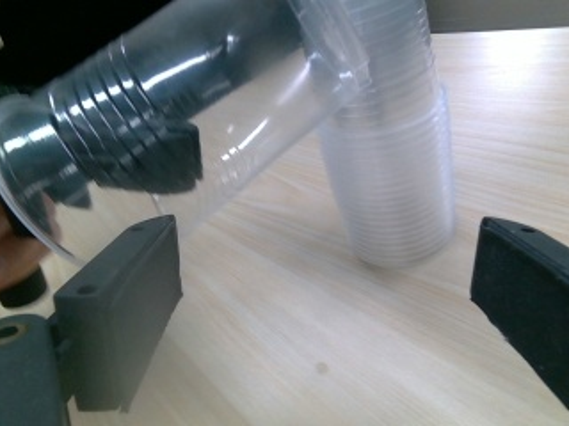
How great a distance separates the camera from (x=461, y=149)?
0.300 m

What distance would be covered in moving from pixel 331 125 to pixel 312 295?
0.345 feet

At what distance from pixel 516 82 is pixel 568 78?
0.129ft

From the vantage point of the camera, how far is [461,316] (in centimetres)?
19.4

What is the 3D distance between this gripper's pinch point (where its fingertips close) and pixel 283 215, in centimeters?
19.6

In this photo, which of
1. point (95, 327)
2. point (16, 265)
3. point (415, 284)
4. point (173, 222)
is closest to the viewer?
point (95, 327)

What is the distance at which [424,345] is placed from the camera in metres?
0.189

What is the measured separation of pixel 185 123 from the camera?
0.129 metres

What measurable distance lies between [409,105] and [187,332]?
18.6 cm

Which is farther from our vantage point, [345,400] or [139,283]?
[345,400]

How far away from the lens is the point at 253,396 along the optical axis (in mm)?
198

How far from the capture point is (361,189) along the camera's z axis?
0.662ft

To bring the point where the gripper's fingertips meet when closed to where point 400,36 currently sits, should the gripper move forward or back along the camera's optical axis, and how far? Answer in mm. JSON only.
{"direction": "forward", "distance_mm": 48}

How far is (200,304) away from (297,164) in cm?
16.3

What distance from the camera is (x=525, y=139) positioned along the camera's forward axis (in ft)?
0.937

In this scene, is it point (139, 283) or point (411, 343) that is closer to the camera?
point (139, 283)

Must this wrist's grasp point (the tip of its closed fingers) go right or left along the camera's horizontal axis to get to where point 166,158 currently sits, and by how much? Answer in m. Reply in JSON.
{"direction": "left", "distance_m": 0.050}

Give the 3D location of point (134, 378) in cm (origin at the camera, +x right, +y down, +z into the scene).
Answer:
(-2.8, 3.2, 7.3)

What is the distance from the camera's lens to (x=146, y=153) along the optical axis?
0.128 m

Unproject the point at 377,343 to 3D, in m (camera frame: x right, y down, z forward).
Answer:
(0.048, 0.067, 0.198)

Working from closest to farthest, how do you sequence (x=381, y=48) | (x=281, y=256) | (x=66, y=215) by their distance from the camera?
1. (x=66, y=215)
2. (x=381, y=48)
3. (x=281, y=256)

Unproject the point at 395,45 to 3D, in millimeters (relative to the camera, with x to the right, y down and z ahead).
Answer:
(47, -71, 161)

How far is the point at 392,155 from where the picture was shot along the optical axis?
0.602ft

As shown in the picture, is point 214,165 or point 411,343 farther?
point 411,343

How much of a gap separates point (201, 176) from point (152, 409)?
148mm

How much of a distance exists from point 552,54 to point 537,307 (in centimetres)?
40.5

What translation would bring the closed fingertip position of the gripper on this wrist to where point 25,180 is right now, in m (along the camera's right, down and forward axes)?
(-0.089, -0.016, 0.006)
